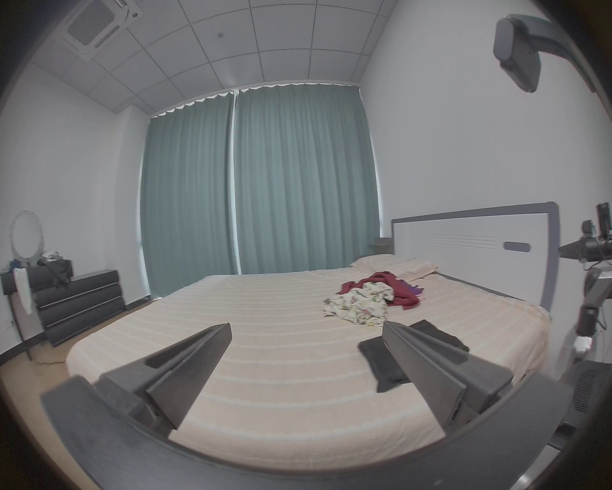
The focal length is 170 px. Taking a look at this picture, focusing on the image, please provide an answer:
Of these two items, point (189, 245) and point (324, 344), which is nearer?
point (324, 344)

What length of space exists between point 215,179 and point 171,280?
1477 mm

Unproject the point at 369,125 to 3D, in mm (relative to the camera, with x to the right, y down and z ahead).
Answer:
(849, -1581, 1809)

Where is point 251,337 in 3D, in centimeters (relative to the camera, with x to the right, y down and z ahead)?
(-20.7, 35.4, 56.4)

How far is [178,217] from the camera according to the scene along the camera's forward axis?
1.80 metres

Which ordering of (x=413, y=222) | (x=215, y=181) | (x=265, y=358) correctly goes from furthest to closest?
(x=215, y=181)
(x=413, y=222)
(x=265, y=358)

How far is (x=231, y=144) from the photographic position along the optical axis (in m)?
1.78

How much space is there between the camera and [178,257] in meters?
1.84

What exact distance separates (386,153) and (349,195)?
0.64 metres

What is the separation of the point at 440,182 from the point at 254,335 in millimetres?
1428

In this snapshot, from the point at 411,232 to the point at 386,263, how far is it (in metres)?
0.40

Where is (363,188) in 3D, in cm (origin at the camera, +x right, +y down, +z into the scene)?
(72.3, -69.8, 192.1)

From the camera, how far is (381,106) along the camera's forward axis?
1.42m

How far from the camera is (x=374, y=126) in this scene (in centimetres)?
169.3

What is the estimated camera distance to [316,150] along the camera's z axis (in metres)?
1.85

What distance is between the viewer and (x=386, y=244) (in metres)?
1.73

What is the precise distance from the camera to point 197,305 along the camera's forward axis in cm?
84.3

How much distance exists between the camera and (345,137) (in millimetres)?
1854

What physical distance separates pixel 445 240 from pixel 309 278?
1052 millimetres

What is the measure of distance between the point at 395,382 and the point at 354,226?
1.79 meters

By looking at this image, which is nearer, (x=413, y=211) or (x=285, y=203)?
(x=413, y=211)

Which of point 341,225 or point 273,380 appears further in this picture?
point 341,225

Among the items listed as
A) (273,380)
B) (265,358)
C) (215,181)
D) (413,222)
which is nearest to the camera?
(273,380)
